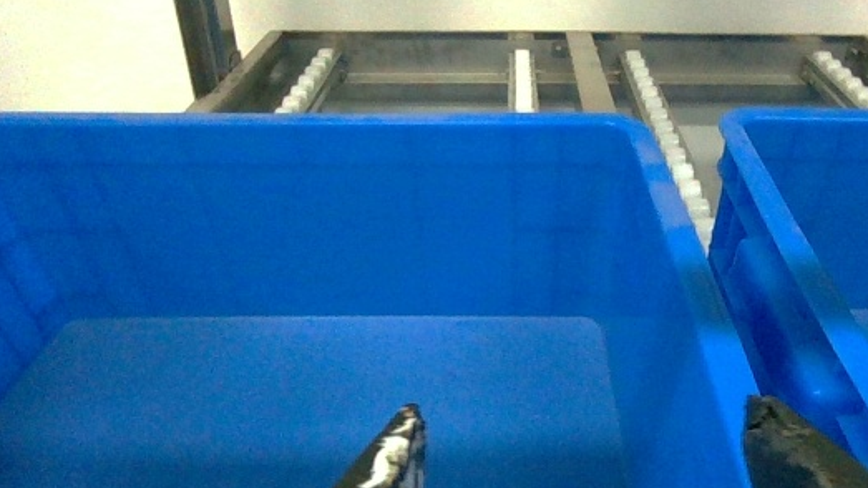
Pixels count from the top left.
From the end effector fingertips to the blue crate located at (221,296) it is 43.5 centimetres.
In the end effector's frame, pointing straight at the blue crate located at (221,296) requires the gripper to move down.
